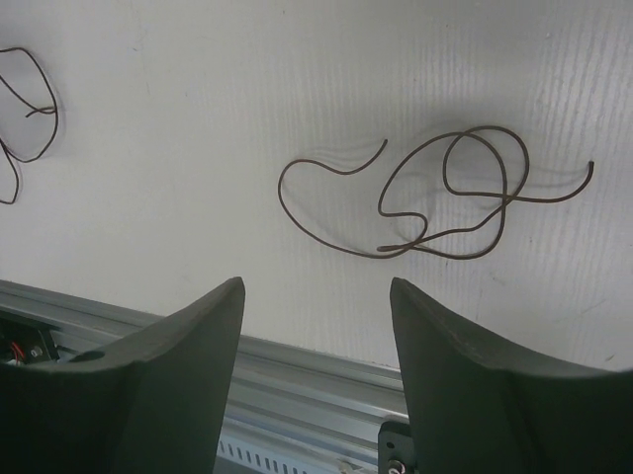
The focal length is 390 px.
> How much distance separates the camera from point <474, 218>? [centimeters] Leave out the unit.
21.6
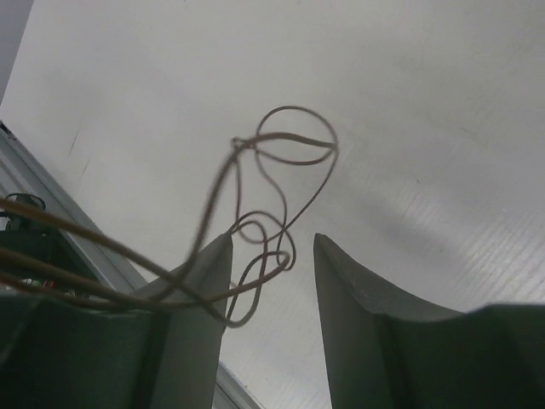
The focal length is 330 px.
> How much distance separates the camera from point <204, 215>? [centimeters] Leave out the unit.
31.9
